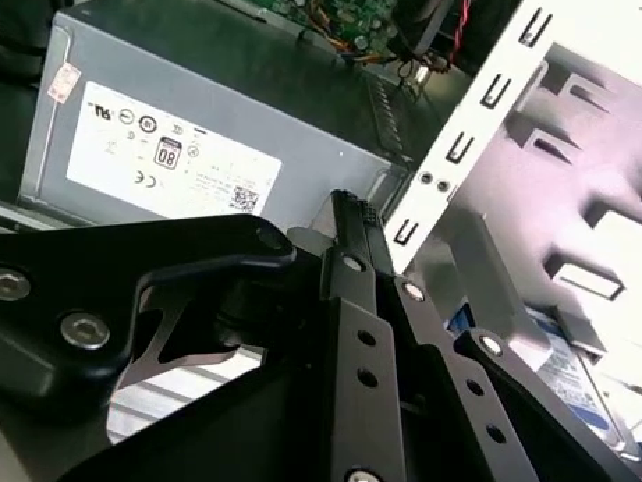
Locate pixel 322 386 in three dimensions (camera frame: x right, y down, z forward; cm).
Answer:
(0.0, 2.1, 8.0)

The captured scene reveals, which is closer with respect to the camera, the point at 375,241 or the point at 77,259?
the point at 77,259

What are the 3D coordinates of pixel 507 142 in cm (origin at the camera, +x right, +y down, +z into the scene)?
(12.3, -6.4, 36.7)

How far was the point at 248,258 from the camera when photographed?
0.11 m

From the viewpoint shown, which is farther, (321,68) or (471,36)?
(321,68)

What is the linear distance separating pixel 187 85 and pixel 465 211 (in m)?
0.25

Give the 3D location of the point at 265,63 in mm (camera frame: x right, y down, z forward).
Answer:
(-25, -81, 253)

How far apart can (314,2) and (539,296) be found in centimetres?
27.1

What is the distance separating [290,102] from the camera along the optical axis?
0.22m

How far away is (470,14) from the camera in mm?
190

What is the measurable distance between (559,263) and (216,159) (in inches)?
11.39

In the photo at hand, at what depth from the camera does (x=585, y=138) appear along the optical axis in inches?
14.38

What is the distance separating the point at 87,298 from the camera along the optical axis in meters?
0.08

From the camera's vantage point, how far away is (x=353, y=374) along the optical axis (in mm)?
83

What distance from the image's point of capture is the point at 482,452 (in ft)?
0.26

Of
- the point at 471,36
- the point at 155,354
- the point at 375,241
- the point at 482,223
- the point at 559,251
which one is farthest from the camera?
the point at 559,251

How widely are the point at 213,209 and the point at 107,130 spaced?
1.98 inches

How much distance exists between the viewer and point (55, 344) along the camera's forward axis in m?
0.07

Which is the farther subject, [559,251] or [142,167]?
[559,251]

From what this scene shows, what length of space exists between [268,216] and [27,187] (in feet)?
0.32

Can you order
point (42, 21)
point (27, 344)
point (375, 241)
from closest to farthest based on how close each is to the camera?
1. point (27, 344)
2. point (375, 241)
3. point (42, 21)

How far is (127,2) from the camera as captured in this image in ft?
0.78
